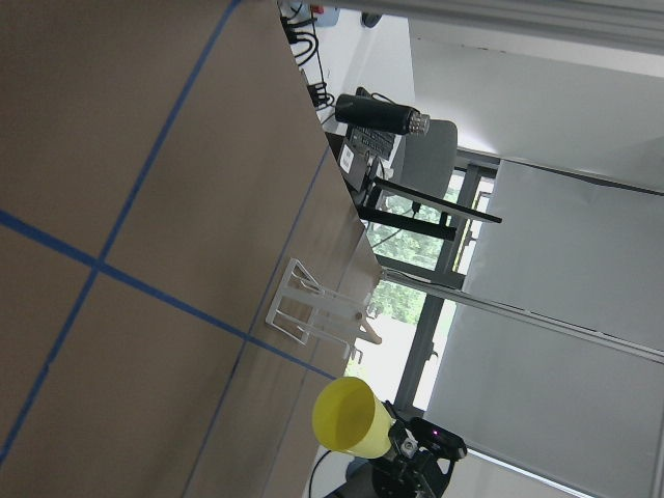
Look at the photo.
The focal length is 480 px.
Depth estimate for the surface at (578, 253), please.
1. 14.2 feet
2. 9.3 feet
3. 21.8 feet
2
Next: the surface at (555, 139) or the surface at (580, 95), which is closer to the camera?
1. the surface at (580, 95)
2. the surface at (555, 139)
1
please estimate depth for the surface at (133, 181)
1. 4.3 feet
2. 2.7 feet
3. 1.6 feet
3
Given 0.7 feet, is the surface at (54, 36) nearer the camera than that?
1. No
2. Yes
1
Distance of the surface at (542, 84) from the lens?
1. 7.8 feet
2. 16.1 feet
1
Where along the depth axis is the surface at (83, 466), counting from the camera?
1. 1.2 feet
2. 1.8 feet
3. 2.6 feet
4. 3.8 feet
2
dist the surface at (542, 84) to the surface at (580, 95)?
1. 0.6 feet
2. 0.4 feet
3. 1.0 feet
1
